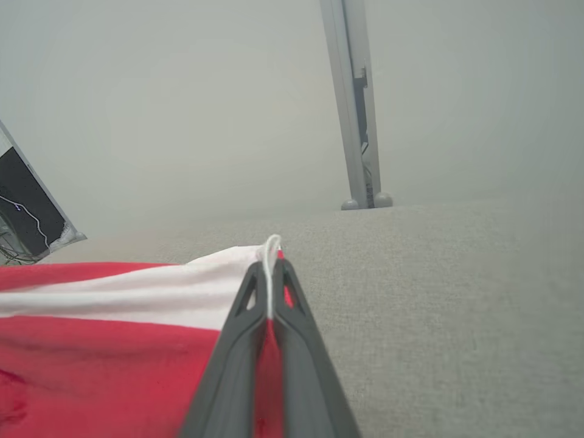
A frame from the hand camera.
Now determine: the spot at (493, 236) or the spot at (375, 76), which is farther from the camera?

The spot at (375, 76), I'd say.

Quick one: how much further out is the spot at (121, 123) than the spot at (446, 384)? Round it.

23 in, approximately.

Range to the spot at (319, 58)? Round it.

The spot at (319, 58) sits about 24 in away.

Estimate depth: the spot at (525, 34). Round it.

Its depth is about 20 in.

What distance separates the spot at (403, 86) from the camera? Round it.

I'd estimate 23 in.

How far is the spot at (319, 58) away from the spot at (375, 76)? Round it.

I get 4 in.

